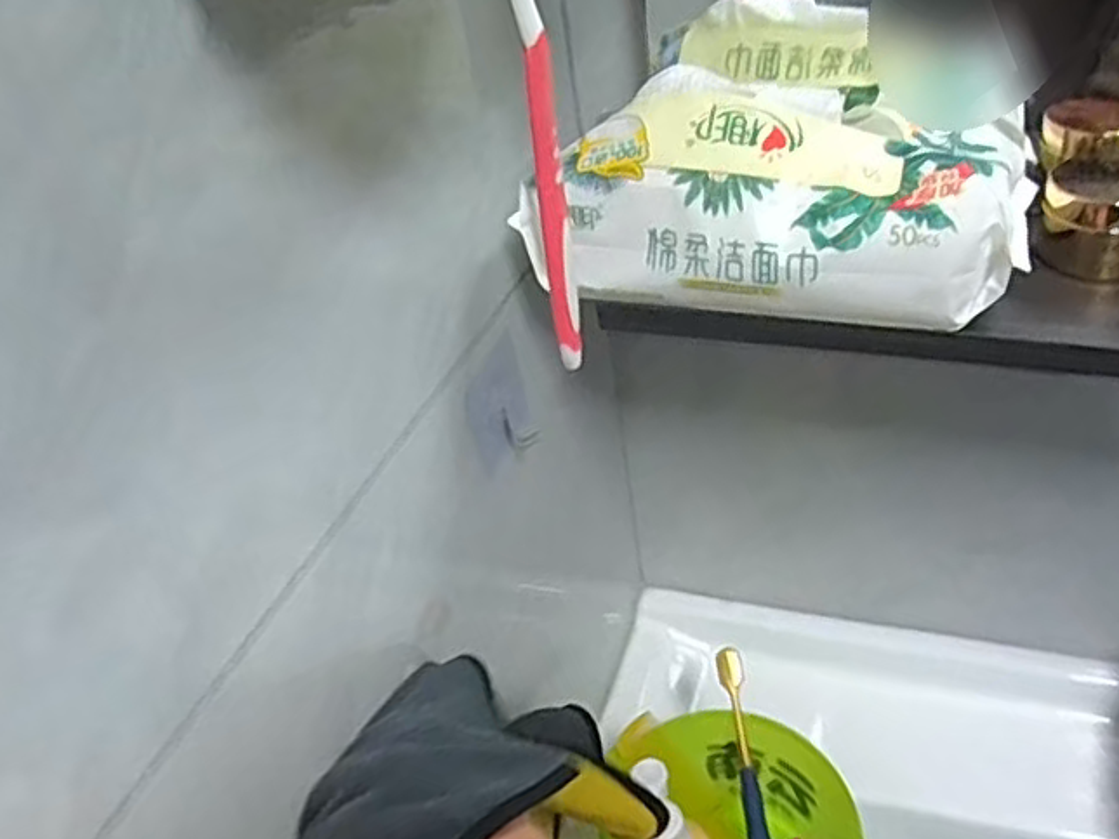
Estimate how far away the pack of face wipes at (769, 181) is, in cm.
44.9
